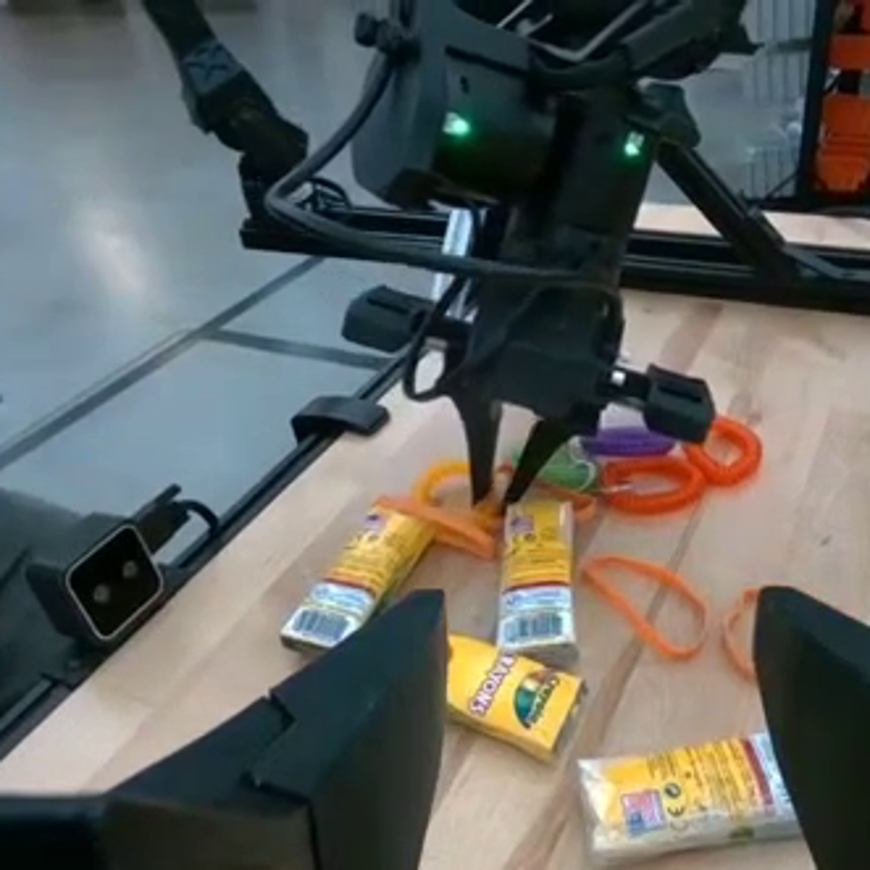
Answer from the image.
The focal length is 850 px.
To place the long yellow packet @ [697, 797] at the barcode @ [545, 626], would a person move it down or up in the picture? Up.
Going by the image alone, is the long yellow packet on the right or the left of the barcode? Right.
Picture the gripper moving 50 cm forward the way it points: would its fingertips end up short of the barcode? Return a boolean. False
